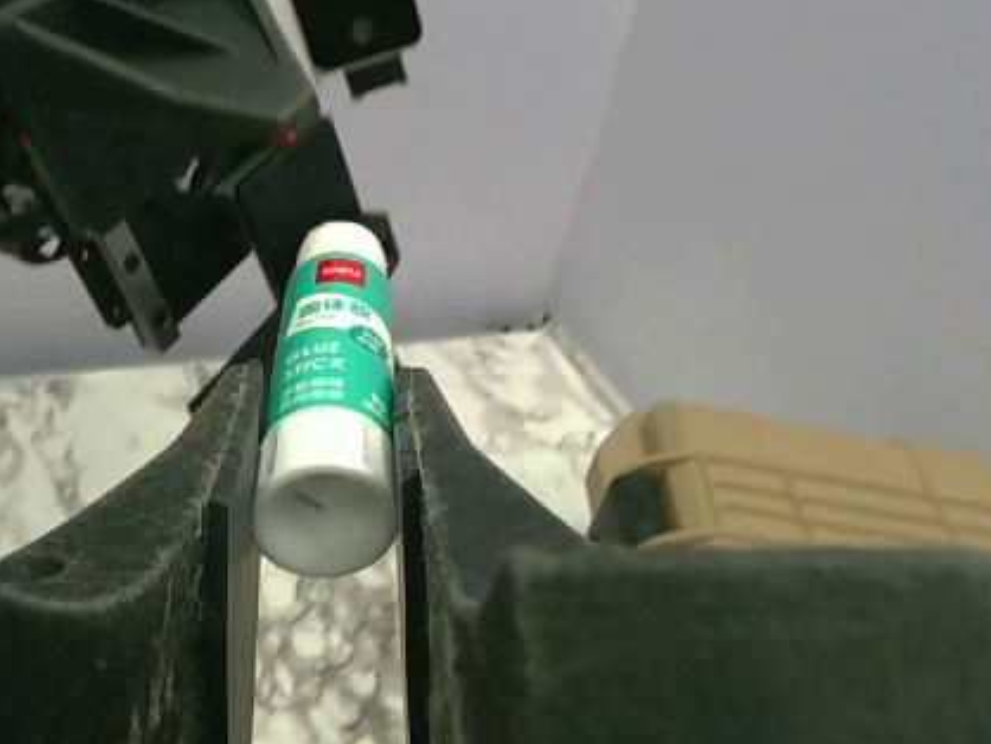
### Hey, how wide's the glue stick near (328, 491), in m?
0.017 meters.

